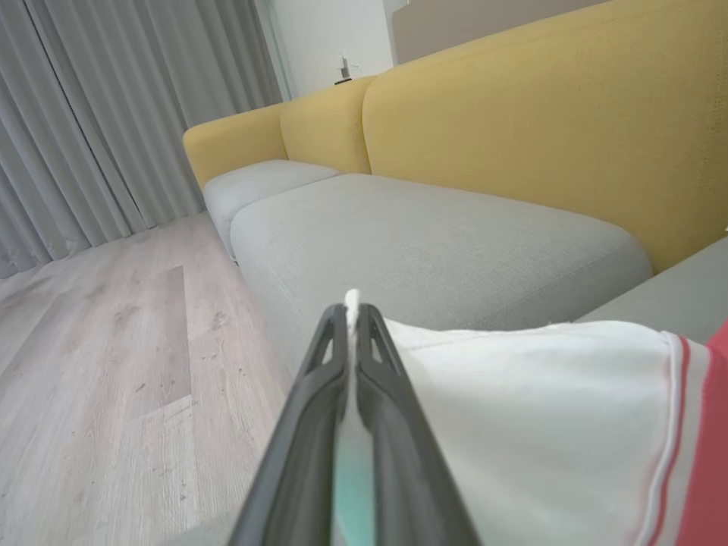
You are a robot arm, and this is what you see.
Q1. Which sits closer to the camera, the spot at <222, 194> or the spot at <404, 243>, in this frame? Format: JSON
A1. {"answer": "spot at <404, 243>"}

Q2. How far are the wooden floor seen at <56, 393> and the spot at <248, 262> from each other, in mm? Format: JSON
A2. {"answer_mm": 795}

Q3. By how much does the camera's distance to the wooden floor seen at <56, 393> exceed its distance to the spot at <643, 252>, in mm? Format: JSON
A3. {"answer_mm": 497}

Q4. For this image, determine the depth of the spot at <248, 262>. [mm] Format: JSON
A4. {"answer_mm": 997}

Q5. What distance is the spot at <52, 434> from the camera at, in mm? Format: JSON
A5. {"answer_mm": 939}

